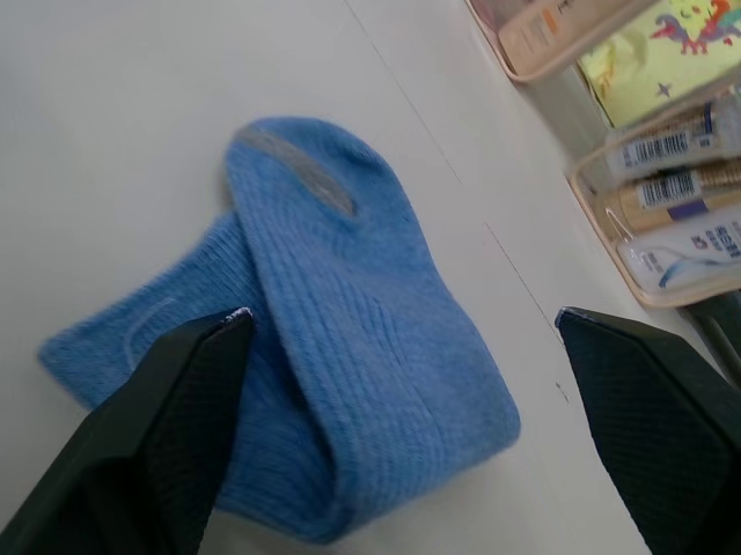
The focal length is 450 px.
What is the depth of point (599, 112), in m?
0.428
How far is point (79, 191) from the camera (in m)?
0.097
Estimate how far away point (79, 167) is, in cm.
9.9
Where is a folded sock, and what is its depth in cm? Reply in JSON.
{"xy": [347, 380], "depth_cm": 8.5}
